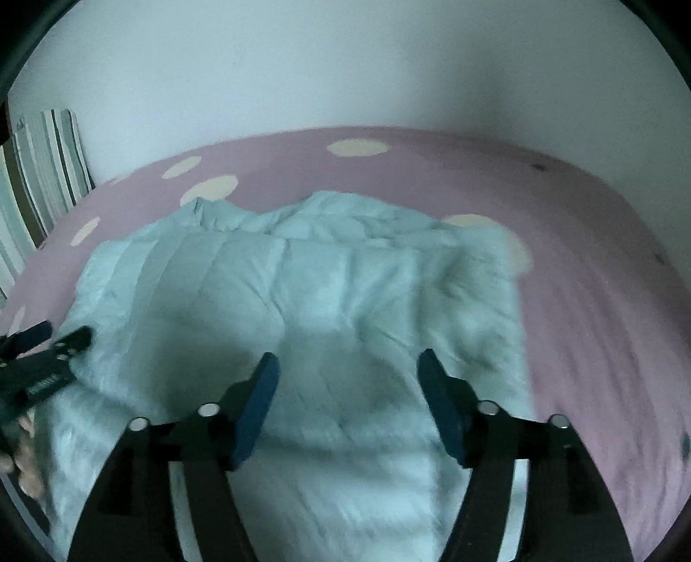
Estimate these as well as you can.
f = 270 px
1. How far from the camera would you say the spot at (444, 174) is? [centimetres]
Approximately 31.5 cm.
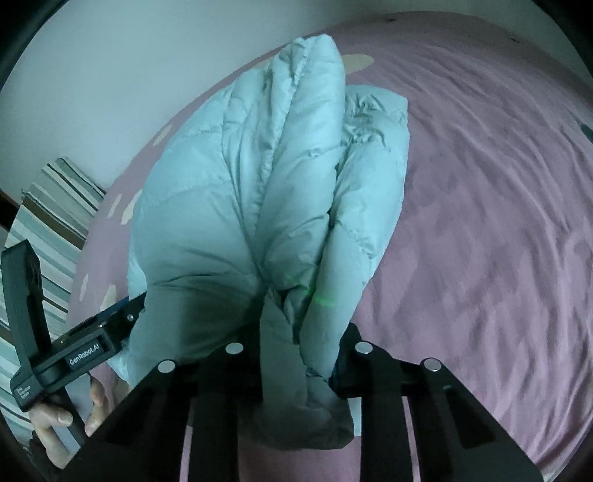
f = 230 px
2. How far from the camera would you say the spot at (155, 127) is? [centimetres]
Approximately 53.3 cm.
